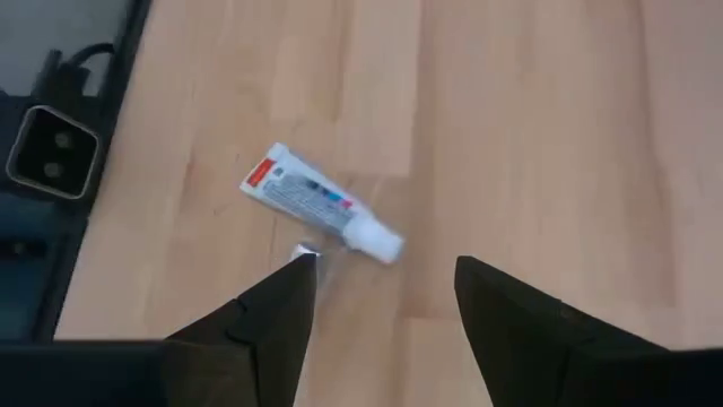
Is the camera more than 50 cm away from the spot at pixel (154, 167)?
No
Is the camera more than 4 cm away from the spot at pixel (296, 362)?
Yes
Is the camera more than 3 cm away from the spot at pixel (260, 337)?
Yes
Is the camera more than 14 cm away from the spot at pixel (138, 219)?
Yes
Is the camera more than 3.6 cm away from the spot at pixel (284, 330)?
Yes
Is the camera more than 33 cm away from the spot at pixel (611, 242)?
No
